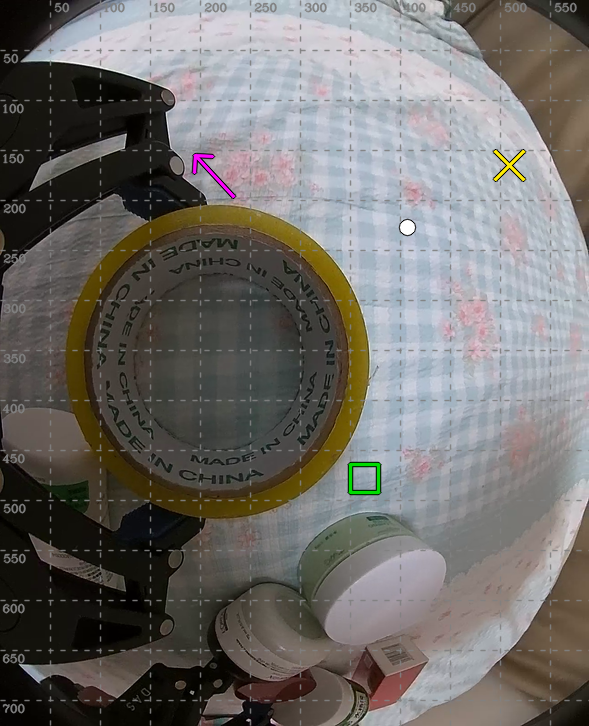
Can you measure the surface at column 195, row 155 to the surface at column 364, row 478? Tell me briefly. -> Somewhere around 18.8cm.
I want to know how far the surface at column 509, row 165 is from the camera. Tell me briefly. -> The surface at column 509, row 165 sits about 17.2cm away.
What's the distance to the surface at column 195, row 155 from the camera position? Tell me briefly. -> It's roughly 10.6cm from the lens.
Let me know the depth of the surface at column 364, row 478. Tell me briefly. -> Its depth is about 13.1cm.
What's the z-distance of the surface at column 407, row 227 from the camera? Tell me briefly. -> That's 13.9cm.
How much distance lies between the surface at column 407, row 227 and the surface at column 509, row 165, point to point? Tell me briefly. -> Looks like 19.6cm.
